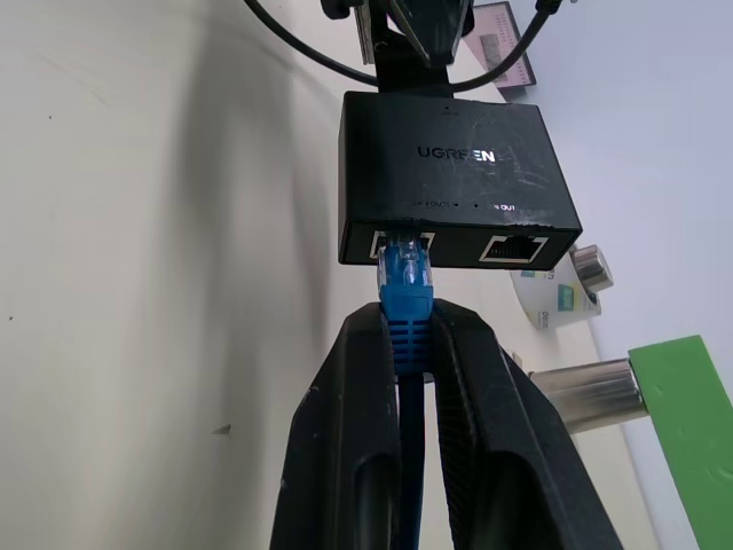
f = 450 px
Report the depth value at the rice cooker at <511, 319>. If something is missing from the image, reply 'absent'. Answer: absent
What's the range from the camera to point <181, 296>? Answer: 15 cm
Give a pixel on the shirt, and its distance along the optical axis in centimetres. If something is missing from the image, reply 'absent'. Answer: absent
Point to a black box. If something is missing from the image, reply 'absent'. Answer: <452, 179>
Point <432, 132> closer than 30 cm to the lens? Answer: Yes
